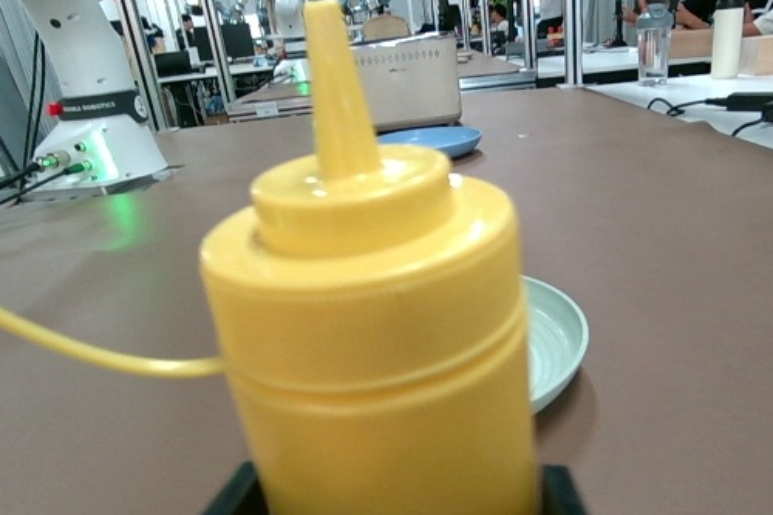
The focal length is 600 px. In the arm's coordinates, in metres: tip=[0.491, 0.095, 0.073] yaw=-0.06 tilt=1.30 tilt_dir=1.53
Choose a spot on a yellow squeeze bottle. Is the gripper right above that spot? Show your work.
Yellow squeeze bottle: pixel (367, 288)
Where the gripper would land: below the picture
Error right in the picture: about 0.007 m
Error up in the picture: about -0.047 m, after correcting for the viewing angle (in raw pixels, the point is above the landing spot)
Picture right, in the arm's axes = (cos(yaw), sin(yaw)) = (cos(-0.06), sin(-0.06)) = (0.998, -0.060)
Picture up, in the arm's axes = (-sin(yaw), cos(yaw)) = (0.060, 0.998)
Move = error right * picture right + error up * picture up = 0.007 * (0.998, -0.060) + (-0.047) * (0.060, 0.998) = (0.004, -0.047) m
New position = tip + move = (0.491, 0.095) + (0.004, -0.047) = (0.495, 0.048) m
Length of the move = sqrt(0.004^2 + (-0.047)^2) = 0.047 m
Lined up (within 0.02 m)? 0.047 >= 0.02, so no
